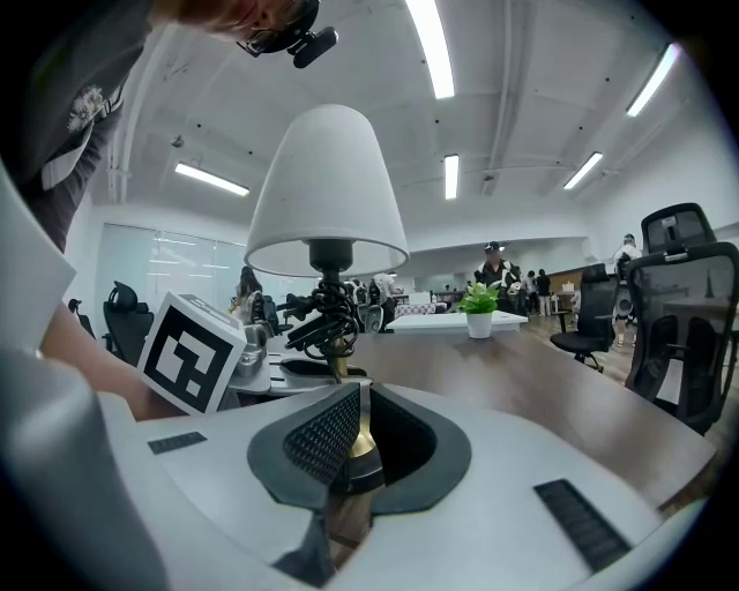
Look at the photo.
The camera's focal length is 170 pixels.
Depth of point column 463, row 252 from the viewer?
4.74 metres
Is point column 415, row 231 nearer to the camera than point column 239, row 217, or the other way round?
point column 239, row 217
Is the separation between point column 228, row 338 and the camera under 0.063 metres? Return a boolean.
false
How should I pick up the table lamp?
Grip it by its narrow stem, keep it upright, and avoid squeezing the shade or snagging the cord.
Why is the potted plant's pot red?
The pot isn't red; it is white.
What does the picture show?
A wide-angle view from a gripper shows a table lamp with a bundled black cord, a potted plant on a white surface, office chairs and several people in a bright room.
I want to know how far the lamp @ column 325, row 184 is from the camera.
0.11 metres
